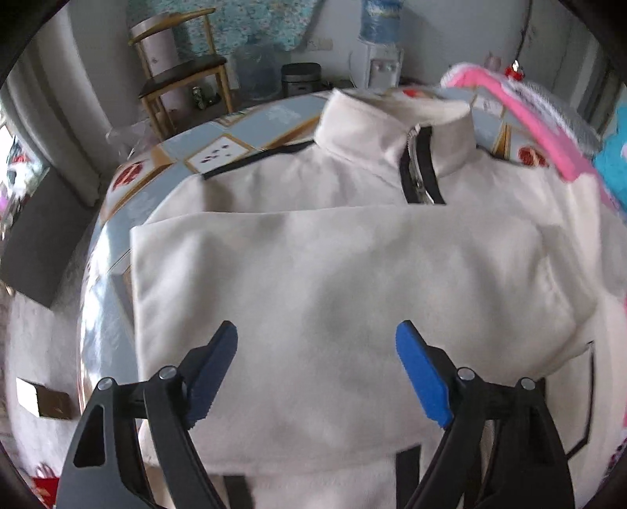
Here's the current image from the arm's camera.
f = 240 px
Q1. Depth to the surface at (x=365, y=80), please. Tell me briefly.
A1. Close to 1.157 metres.

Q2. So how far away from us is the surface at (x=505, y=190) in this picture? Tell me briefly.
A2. Roughly 0.197 metres from the viewpoint.

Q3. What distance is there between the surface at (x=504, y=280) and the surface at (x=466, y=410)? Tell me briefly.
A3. Roughly 0.138 metres.

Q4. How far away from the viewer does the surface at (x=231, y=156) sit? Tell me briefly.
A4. 0.229 metres.

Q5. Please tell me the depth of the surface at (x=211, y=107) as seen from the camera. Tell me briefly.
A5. About 1.168 metres.

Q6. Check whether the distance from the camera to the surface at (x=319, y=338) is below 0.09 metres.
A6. no

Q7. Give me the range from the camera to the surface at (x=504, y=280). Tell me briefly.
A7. Maybe 0.140 metres.

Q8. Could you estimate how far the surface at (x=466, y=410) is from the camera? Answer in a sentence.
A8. It's about 0.050 metres away.

